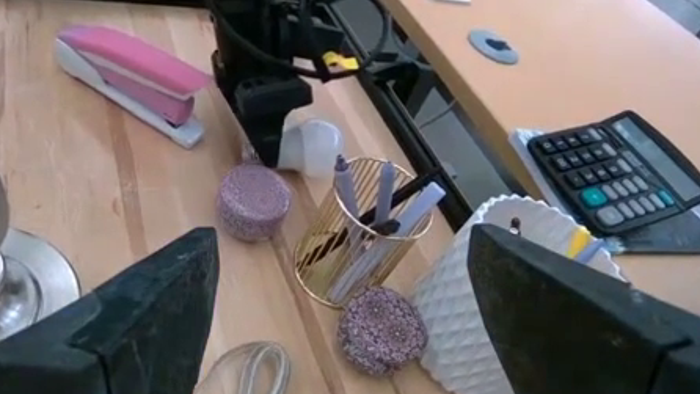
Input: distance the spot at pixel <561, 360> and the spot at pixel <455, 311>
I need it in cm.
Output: About 30.0 cm.
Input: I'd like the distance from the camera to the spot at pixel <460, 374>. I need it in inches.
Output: About 15.5 in.
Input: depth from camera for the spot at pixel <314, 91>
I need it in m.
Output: About 0.602 m.
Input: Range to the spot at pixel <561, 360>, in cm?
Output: About 8.2 cm.
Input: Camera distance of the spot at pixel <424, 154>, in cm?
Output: About 58.1 cm.
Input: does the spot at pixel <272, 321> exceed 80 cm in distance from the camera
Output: No.
